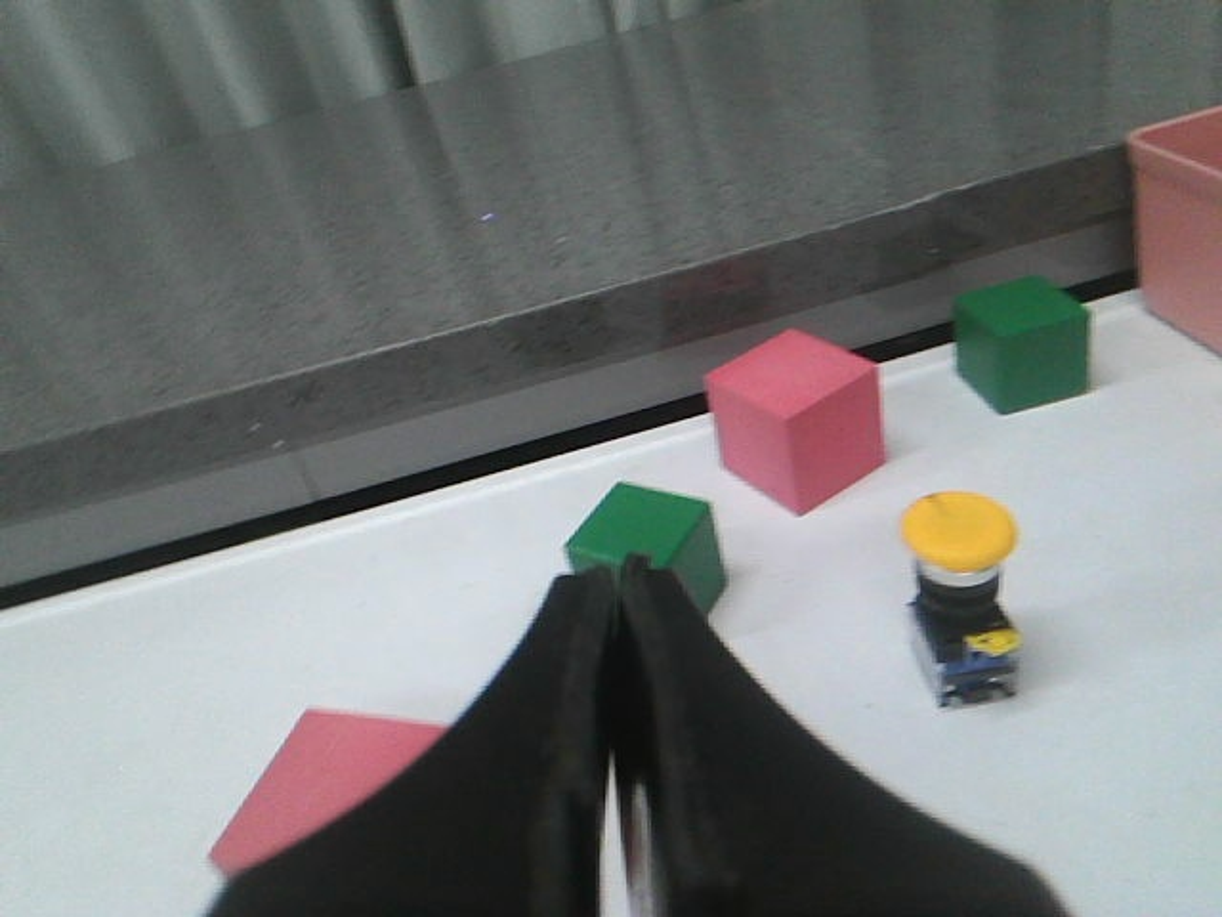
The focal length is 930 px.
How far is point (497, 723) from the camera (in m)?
0.081
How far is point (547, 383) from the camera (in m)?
0.522
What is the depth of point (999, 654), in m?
0.334
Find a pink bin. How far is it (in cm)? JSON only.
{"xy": [1177, 153], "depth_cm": 49.9}
